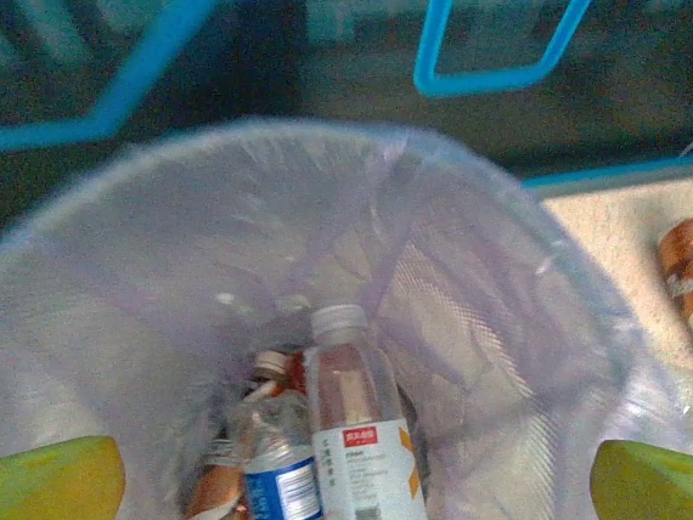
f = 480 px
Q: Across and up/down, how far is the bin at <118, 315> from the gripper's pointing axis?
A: It's 11.3 cm left and 3.9 cm down.
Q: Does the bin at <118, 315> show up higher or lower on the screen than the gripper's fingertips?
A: The bin at <118, 315> is higher in the picture.
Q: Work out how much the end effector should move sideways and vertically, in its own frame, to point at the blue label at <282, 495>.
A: Go 4.9 cm left and 19.4 cm down.
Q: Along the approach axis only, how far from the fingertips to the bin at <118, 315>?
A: 12.4 cm in the pointing direction.
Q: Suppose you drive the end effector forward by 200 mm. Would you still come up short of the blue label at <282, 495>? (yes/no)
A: No
